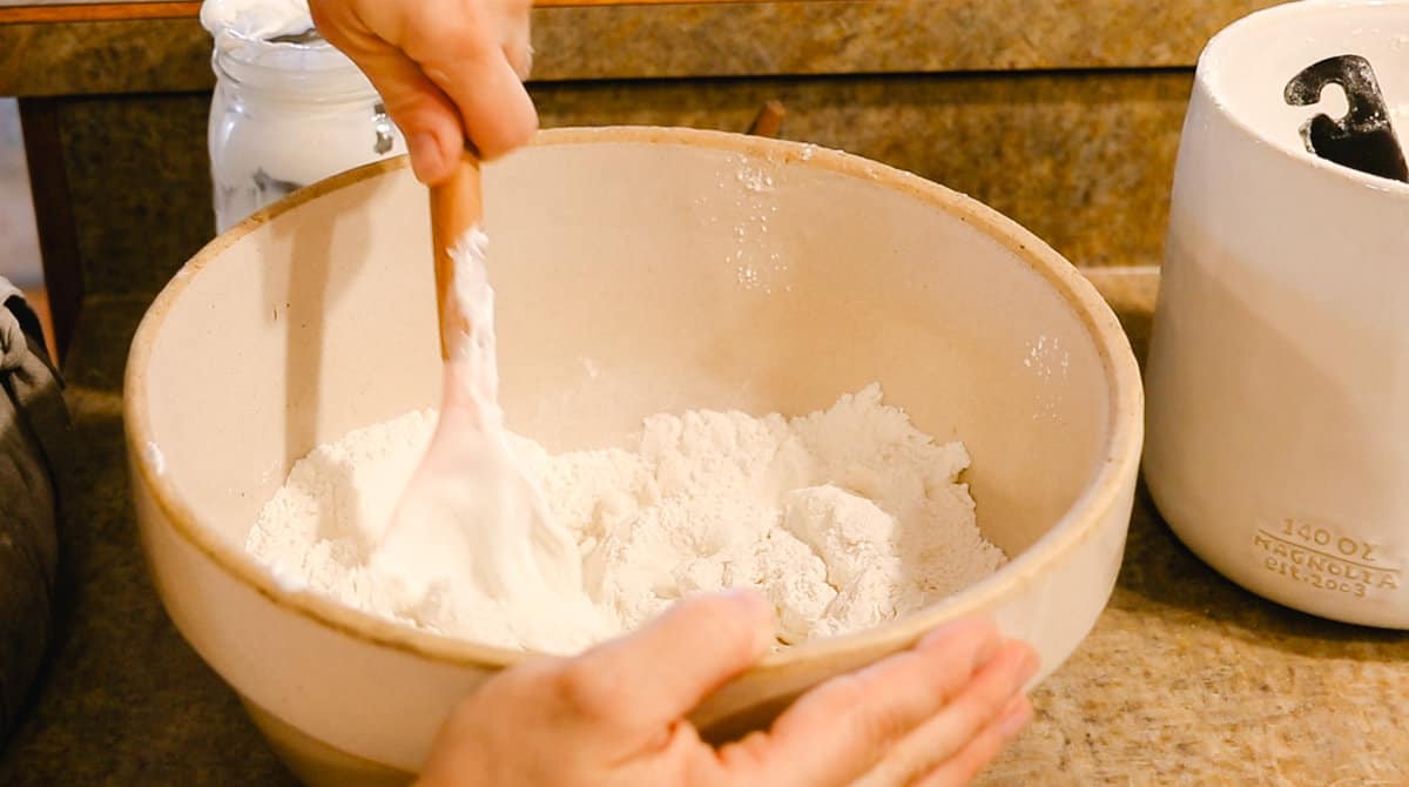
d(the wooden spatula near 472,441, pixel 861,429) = 164 millimetres
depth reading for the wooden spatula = 807 millimetres
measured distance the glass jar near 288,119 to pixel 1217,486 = 385 millimetres
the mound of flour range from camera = 856 millimetres
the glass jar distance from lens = 885 millimetres
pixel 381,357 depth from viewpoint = 877 millimetres
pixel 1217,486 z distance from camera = 840 millimetres
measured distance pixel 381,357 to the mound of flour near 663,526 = 130 millimetres
